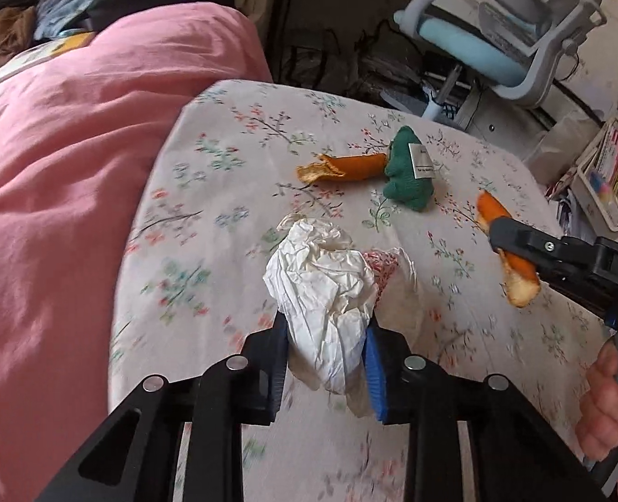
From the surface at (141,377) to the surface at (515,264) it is 20.8 cm.
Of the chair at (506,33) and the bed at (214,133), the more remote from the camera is the chair.
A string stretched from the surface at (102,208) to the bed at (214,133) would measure 11.6 cm.
